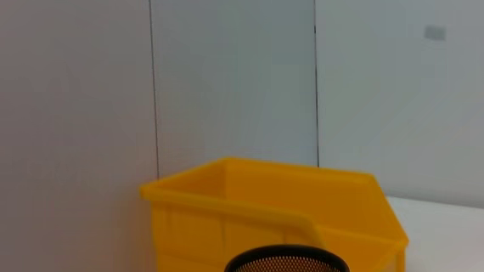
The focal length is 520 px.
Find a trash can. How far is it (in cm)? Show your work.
Location: (287, 268)
Opposite edges: (228, 263), (346, 263)
Size in the image = 346 - 228 = 118 px
Physical size ≈ 8.0 cm
Depth = focal length · physical size / size in the image = 520 · 8.0 / 118 = 35.3 cm
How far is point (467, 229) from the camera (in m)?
0.68
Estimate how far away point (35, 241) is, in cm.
42.4
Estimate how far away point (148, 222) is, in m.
0.54
